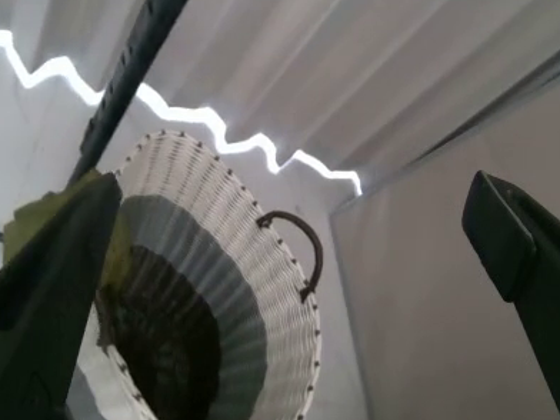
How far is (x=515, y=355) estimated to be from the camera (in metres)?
1.03

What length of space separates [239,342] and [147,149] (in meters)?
0.39

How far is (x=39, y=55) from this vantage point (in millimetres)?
1149

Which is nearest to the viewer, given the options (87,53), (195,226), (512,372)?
(195,226)

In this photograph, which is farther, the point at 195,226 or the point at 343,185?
the point at 343,185

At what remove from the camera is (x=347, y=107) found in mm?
1416

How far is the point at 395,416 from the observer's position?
120.4 cm

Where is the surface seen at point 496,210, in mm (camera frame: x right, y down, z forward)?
(83, 0, 180)

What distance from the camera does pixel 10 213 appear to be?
0.97 meters

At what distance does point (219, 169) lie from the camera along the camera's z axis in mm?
776

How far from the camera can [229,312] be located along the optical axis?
892 millimetres

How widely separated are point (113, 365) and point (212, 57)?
0.94 m

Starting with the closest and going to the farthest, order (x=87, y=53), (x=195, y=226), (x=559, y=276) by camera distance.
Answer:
(x=559, y=276), (x=195, y=226), (x=87, y=53)

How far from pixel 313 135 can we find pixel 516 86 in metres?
0.63

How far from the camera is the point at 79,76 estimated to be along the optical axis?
123.7 centimetres

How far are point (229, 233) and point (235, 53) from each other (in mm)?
637

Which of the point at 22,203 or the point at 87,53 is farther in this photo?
the point at 87,53

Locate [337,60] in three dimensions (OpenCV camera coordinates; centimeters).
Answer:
(16.1, -41.3, 127.2)

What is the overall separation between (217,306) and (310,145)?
79.4 centimetres

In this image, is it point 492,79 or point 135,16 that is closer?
point 135,16

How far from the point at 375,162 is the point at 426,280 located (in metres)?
0.53

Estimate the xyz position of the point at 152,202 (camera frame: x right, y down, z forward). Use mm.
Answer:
(-239, -14, 853)

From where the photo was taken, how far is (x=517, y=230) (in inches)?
6.49
